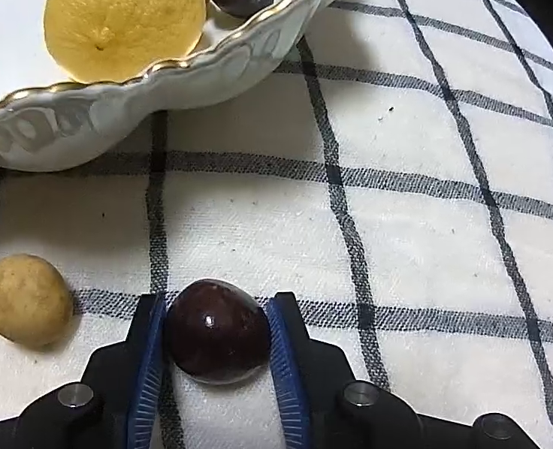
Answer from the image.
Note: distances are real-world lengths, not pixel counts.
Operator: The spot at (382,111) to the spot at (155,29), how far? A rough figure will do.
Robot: 10 centimeters.
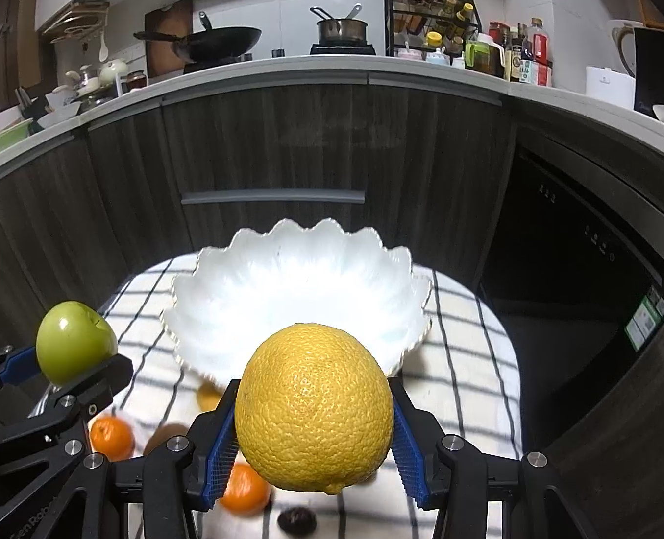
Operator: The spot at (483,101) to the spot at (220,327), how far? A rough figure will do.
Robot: 81 centimeters.
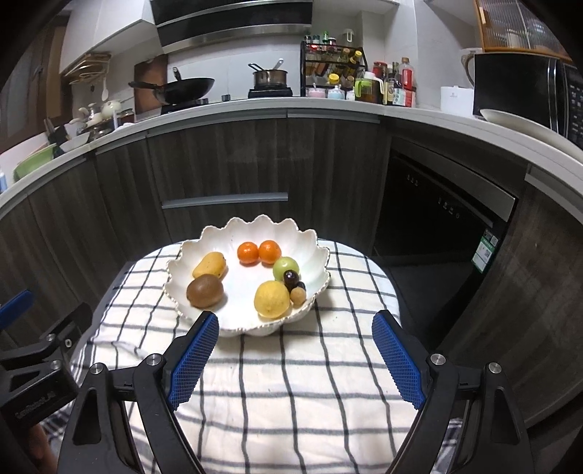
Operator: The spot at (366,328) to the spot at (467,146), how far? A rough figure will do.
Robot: 45 centimeters.
